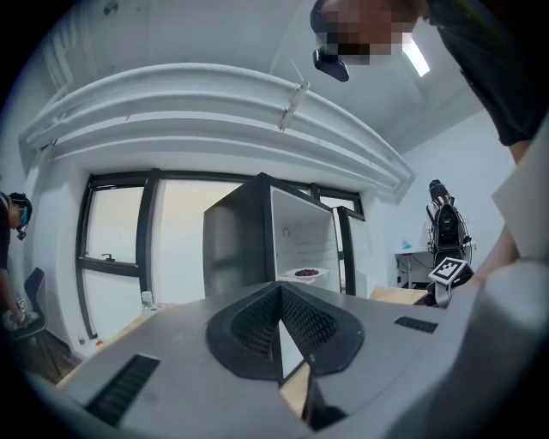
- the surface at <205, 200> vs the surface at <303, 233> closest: the surface at <303, 233>
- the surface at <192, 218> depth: 101.9 cm
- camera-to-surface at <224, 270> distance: 29.9 cm
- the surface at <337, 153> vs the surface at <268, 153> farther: the surface at <337, 153>
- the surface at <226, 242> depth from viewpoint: 30.6 cm
